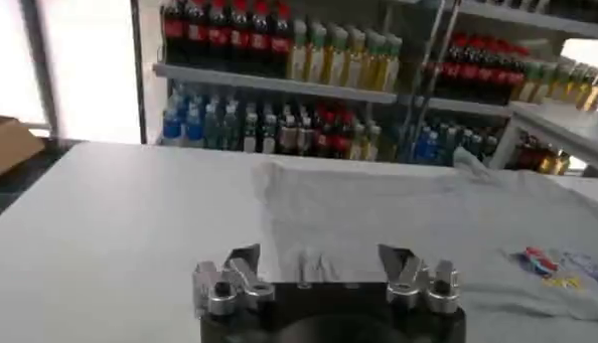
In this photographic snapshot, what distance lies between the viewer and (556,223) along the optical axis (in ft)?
1.529

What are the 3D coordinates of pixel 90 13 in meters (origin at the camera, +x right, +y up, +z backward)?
(-0.976, 0.739, -1.548)

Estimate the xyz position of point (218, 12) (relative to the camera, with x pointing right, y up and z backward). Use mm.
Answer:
(-267, 531, -1105)

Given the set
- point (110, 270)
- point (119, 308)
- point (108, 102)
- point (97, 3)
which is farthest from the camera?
point (108, 102)

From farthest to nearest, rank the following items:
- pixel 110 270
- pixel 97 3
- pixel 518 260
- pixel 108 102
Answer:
pixel 108 102, pixel 97 3, pixel 518 260, pixel 110 270

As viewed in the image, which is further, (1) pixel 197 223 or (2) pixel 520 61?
(2) pixel 520 61

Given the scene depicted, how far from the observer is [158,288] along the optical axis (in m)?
0.274

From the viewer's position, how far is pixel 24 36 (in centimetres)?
156.7

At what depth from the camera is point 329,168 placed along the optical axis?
19.98 inches

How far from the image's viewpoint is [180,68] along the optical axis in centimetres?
113.4

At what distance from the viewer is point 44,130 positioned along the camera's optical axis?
1.766m

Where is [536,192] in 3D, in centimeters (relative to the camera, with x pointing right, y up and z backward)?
(39.4, -3.5, -54.3)

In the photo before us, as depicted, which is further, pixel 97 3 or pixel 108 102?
pixel 108 102

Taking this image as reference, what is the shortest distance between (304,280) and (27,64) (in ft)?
6.511

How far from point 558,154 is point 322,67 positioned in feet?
4.097

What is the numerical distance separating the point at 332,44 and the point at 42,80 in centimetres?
145.7

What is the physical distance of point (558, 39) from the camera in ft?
5.419

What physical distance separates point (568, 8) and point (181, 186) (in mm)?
1673

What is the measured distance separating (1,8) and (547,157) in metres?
2.628

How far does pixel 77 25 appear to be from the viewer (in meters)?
1.564

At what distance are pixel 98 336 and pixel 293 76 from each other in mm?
1100

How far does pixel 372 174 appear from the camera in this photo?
51.3cm

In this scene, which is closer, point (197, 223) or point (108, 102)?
point (197, 223)
